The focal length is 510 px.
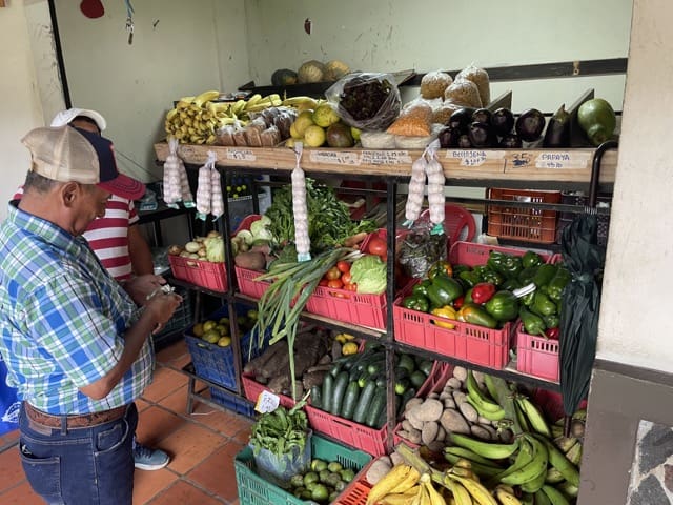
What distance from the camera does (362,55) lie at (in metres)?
5.28

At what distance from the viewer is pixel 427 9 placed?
4824mm

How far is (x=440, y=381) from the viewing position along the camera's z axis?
2494 millimetres

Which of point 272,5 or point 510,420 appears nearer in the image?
point 510,420

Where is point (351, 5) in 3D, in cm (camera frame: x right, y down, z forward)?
(16, -251, 518)

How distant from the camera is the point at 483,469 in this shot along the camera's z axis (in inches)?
81.4

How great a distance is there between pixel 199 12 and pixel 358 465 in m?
4.46

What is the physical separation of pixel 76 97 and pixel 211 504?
10.6 feet

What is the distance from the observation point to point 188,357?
4207mm

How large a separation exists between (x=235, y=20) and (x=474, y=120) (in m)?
4.47

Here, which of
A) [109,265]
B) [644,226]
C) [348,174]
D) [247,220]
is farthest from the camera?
[247,220]

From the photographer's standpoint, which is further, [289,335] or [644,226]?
[289,335]

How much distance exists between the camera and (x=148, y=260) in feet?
9.82

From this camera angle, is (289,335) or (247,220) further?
(247,220)

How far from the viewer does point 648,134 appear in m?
1.13

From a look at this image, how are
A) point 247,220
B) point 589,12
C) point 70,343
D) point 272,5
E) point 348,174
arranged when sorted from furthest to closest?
point 272,5 > point 589,12 > point 247,220 > point 348,174 > point 70,343

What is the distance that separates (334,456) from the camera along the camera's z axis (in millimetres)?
2611

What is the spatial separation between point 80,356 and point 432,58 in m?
4.41

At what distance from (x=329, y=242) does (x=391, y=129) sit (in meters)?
0.85

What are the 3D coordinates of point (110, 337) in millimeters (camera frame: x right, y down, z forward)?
(-665, 250, 1500)

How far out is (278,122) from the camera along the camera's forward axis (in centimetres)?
259

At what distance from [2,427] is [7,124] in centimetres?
198

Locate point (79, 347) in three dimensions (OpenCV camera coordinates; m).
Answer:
(-0.73, 0.27, 1.45)
